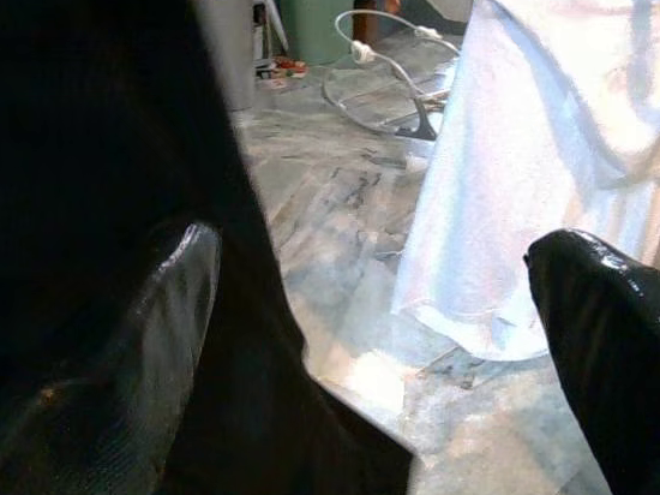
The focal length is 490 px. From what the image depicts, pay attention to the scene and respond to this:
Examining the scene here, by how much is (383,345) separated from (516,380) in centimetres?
27.8

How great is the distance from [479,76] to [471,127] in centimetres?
6.9

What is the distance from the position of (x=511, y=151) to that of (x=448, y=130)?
0.097m

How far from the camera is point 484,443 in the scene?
0.880 metres

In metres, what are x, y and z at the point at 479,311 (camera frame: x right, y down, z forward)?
(0.257, 0.109, 0.833)

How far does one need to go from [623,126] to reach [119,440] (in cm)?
76.2

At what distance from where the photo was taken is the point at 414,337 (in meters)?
1.075

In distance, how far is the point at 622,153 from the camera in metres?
0.676

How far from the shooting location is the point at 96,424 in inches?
2.42

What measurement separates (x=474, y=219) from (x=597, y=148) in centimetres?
19.4

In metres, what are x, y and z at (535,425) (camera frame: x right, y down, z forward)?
(0.385, 0.332, 0.907)

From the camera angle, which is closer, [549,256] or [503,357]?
[549,256]

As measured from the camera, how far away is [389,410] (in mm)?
932

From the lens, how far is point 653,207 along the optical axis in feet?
2.460

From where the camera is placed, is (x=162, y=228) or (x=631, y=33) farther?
(x=631, y=33)

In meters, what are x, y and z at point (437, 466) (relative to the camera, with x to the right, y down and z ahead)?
(0.187, 0.379, 0.848)

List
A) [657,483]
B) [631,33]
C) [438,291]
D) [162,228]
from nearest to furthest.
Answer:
[657,483] < [162,228] < [631,33] < [438,291]

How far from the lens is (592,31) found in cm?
60.3

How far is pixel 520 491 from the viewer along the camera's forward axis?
2.669 ft

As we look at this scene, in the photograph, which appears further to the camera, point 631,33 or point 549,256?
point 631,33

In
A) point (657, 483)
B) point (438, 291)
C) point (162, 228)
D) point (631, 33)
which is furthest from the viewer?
point (438, 291)

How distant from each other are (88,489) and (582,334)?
0.076 meters

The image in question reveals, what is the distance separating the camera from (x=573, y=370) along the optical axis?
8.3 cm
